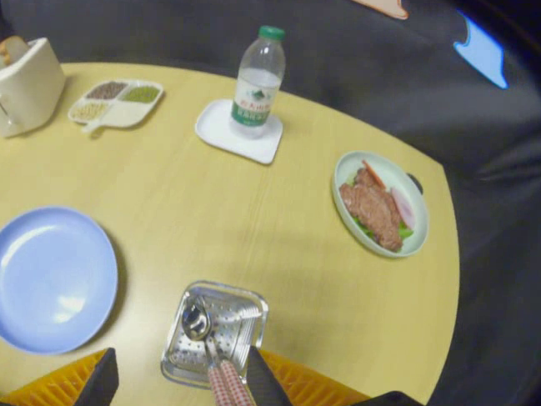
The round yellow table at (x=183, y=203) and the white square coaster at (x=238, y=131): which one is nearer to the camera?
round yellow table
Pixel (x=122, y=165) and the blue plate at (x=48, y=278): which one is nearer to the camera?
blue plate at (x=48, y=278)
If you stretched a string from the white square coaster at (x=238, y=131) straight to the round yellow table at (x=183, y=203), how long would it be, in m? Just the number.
0.175
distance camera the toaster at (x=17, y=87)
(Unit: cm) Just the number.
26.5
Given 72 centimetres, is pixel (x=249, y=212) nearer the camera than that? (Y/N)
Y
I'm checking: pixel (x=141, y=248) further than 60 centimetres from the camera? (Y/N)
N
